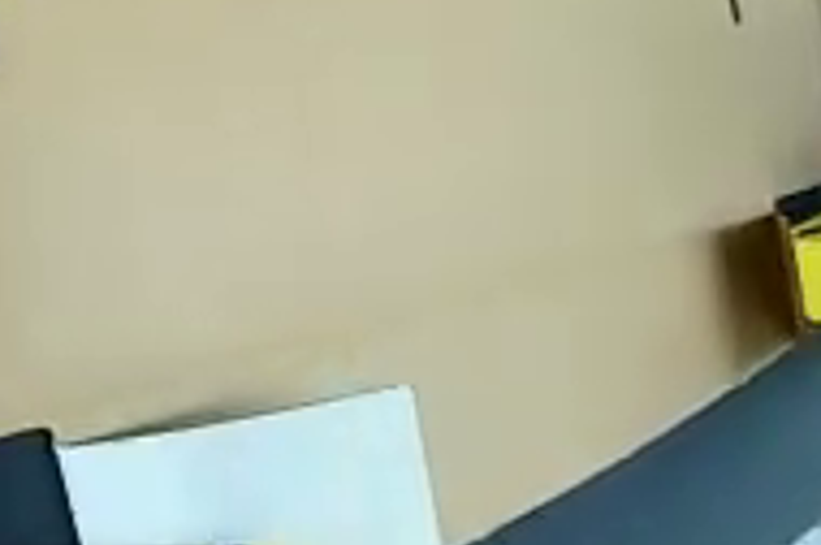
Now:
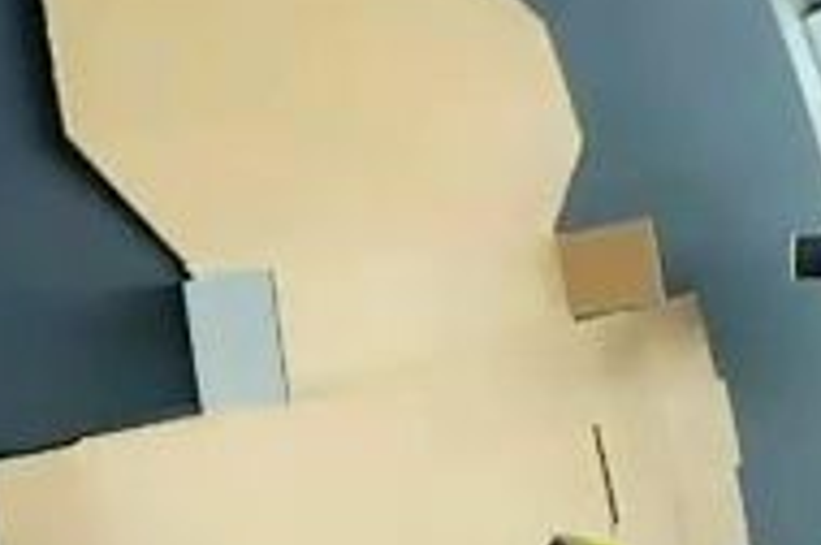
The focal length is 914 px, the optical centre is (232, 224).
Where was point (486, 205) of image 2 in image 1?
out of view
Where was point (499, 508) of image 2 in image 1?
out of view
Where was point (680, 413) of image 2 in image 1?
out of view
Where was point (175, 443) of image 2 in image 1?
out of view
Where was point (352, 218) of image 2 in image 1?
out of view
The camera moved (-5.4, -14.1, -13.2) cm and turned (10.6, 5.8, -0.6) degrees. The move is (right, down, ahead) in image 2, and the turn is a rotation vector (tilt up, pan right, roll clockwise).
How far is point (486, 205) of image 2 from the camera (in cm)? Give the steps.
In image 1: out of view, so can't triangulate
Depth by eye ~ 35.4 cm
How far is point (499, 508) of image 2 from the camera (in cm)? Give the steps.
In image 1: out of view, so can't triangulate
Depth by eye ~ 31.5 cm
